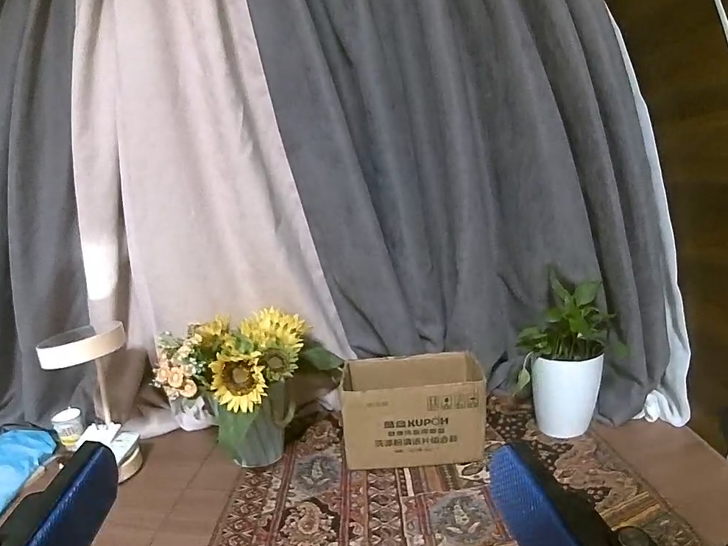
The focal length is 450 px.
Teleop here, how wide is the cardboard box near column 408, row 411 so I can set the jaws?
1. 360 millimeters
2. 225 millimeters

2

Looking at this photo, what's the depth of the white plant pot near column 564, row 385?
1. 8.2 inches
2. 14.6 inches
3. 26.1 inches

3

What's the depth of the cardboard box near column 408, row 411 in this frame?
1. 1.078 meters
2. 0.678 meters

2

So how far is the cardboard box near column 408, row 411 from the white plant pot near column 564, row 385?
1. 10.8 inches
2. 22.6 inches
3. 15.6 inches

1

